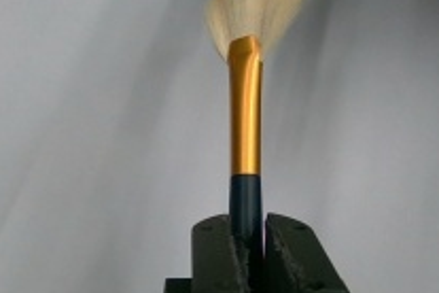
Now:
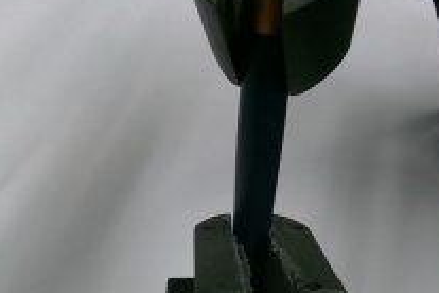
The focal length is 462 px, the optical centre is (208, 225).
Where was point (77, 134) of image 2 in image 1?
[91, 116]
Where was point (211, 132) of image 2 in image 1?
hidden
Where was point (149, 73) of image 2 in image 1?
[169, 18]
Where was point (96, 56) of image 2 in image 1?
out of view
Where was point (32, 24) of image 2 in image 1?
out of view
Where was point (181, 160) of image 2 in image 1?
[222, 140]
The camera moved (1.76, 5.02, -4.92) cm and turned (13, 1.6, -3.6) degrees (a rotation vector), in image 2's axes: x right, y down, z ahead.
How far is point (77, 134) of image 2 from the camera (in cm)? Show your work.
Match in image 1: (91, 116)
Lens distortion: small
Without the rotation = (91, 116) rotated by (-13, -1.6, 3.6) degrees = (84, 215)
Shift in y = 215 - 134 = 81 px
Pixels from centre = 215 - 225 = -10 px
Depth = (focal length * move down - pixels from centre * move ahead) / shift = (462 * 5.02 - (-10) * (-4.92)) / 81 = (2319.24 - 49.2) / 81 = 2270.04 / 81 = 28.0 cm
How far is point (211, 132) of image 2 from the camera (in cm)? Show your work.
Match in image 1: hidden, so can't triangulate
Depth by eye: about 29.6 cm
